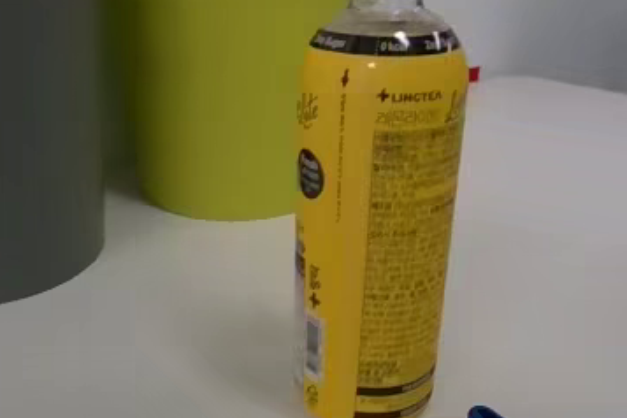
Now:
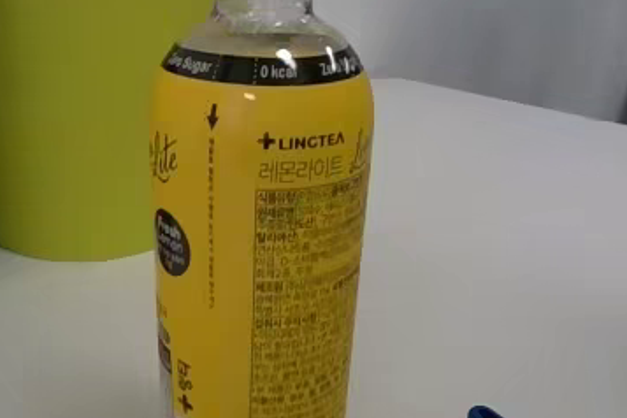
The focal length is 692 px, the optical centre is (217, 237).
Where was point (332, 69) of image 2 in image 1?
[435, 45]
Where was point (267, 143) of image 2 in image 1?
[384, 97]
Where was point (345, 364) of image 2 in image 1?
[440, 277]
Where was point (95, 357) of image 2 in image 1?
[238, 290]
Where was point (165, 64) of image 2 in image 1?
[312, 42]
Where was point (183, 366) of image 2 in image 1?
[314, 269]
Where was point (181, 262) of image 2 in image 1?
[317, 187]
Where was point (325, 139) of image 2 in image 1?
[427, 95]
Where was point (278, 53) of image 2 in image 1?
[395, 34]
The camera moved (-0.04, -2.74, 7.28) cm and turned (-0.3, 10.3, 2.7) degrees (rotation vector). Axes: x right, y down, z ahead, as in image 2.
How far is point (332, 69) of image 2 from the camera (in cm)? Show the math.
Match in image 1: (435, 45)
Lens distortion: small
With the camera's turn undone = (435, 45) rotated by (0.3, -10.3, -2.7) degrees = (296, 42)
Parallax in x = 296 - 332 = -36 px
Pixels from centre = 296 - 217 = 79 px
Depth = (focal length * move right - pixels from centre * move ahead) / parallax = (692 * (-0.04) - 79 * 7.28) / (-36) = (-27.68 - 575.12) / (-36) = -602.8 / (-36) = 16.7 cm
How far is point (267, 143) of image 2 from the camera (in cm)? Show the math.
Match in image 1: (384, 97)
Lens distortion: small
With the camera's turn undone = (384, 97) rotated by (0.3, -10.3, -2.7) degrees = (250, 92)
Parallax in y = 92 - 143 = -51 px
Pixels from centre = 92 - 237 = -145 px
Depth = (focal length * move down - pixels from centre * move ahead) / parallax = (692 * (-2.74) - (-145) * 7.28) / (-51) = (-1896.08 - (-1055.6)) / (-51) = -840.48 / (-51) = 16.5 cm
